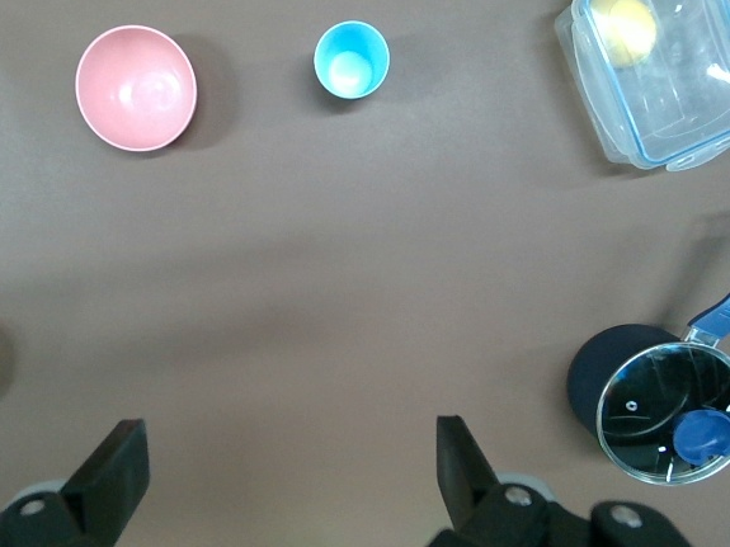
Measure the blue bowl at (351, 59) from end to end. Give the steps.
Actual size ≈ 8.4 cm
Opposite edges: (351, 20), (351, 98)
Apparent size = 98 − 20 = 78 px
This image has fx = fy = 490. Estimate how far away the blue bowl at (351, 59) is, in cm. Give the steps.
Distance from the camera = focal length × actual size ÷ apparent size = 490 × 8.4 ÷ 78 = 52.8 cm
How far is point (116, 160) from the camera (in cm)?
60.4
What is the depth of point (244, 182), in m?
0.60
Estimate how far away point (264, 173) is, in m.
0.60
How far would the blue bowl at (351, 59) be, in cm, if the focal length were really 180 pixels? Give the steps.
Distance from the camera = focal length × actual size ÷ apparent size = 180 × 8.4 ÷ 78 = 19.4 cm
